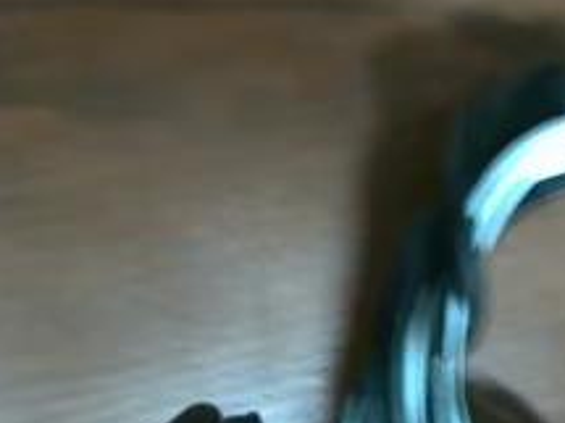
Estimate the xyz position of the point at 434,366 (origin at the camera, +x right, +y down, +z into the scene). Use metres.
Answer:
(0.029, 0.029, 0.162)

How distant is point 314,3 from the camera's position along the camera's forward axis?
0.18 metres

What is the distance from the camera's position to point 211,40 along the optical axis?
0.18 m

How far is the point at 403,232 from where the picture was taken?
0.18m

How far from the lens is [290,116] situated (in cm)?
18.1

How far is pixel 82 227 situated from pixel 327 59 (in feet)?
0.19

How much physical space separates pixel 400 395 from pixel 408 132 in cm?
5.5

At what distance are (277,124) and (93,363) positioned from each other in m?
0.06

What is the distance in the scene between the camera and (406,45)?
18.2cm

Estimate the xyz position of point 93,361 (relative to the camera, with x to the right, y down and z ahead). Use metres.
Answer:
(-0.035, 0.029, 0.179)

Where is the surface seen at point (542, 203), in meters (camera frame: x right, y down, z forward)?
(0.059, -0.002, 0.186)

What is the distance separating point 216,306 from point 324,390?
29mm

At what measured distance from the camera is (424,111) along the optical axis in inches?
7.21

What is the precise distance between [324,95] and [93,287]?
59 millimetres

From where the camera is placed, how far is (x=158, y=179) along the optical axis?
0.18 meters

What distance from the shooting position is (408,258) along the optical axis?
166mm

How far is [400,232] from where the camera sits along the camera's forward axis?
18.4 centimetres

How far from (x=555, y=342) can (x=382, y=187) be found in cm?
5.4
